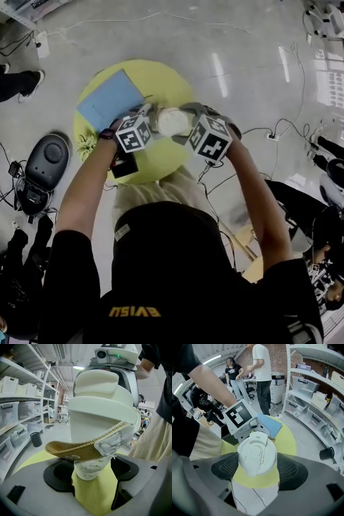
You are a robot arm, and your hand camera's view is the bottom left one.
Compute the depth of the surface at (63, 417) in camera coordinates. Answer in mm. about 2584 mm
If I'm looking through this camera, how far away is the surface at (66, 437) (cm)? about 144.2 cm
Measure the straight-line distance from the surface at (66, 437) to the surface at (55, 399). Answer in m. about 1.802 m
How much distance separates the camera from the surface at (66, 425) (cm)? about 230.3 cm
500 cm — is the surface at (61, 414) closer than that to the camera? yes
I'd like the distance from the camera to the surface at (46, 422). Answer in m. about 1.574 m
